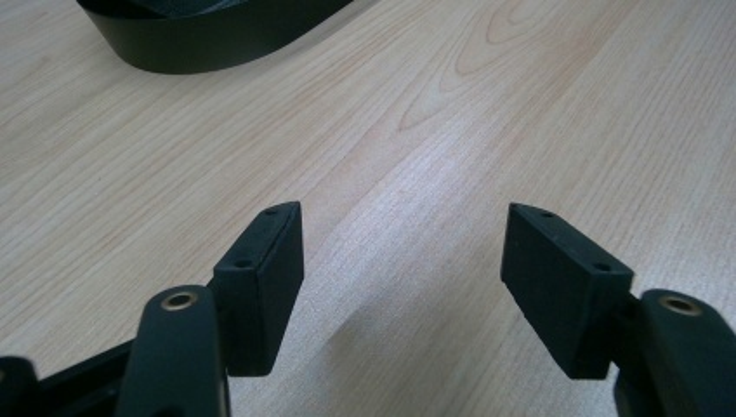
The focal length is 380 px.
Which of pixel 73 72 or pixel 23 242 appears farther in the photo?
pixel 73 72

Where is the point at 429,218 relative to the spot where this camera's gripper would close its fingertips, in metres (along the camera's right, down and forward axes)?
(0.013, -0.004, 0.026)

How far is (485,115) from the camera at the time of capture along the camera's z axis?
16.6cm

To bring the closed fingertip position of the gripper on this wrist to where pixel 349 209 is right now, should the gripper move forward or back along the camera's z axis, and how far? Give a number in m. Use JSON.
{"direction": "forward", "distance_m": 0.032}

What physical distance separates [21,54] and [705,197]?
1.202ft

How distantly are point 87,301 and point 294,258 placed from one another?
96 millimetres

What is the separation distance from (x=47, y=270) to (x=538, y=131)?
204 millimetres

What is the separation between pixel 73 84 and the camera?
0.699 feet

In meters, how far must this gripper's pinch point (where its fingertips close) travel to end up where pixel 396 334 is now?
0.032

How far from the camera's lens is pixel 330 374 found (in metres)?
0.113

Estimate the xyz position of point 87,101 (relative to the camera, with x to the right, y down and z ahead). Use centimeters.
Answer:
(-15.2, -5.8, 20.2)

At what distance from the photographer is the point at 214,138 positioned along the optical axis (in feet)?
0.576

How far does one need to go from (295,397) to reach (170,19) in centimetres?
17.8

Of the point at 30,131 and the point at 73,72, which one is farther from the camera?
the point at 73,72

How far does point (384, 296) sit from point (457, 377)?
3.3cm

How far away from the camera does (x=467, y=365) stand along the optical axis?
0.110 meters

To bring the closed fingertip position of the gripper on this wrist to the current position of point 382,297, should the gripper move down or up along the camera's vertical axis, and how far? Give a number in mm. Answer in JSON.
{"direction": "down", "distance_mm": 22}

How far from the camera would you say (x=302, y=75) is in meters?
0.196

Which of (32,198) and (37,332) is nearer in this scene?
(37,332)

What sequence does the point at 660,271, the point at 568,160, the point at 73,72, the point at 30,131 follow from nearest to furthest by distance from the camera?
the point at 660,271, the point at 568,160, the point at 30,131, the point at 73,72

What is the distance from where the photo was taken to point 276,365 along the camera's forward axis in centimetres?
11.6

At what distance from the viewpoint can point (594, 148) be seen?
15.0 centimetres

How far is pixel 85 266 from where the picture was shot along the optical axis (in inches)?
5.62

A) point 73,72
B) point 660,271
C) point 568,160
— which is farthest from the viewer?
point 73,72

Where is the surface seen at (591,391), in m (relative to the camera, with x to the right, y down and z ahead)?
(0.062, 0.051, 0.103)

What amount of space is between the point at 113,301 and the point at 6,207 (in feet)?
0.267

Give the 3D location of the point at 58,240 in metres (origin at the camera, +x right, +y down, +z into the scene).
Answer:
(-0.126, 0.013, 0.151)
